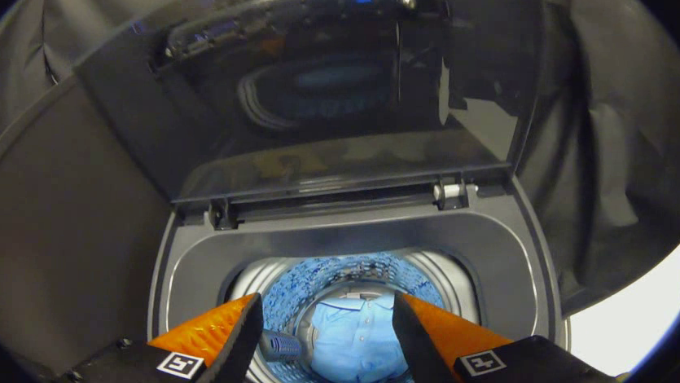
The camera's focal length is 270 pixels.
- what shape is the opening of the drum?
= round
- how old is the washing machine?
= Can't tell its age from a photo.
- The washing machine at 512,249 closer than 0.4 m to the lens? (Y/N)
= Y
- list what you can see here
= A top-load washer with its lid up, a light blue shirt and other blue fabric in the drum, dark sheeting around it, and two orange and black gripper fingers with square markers.
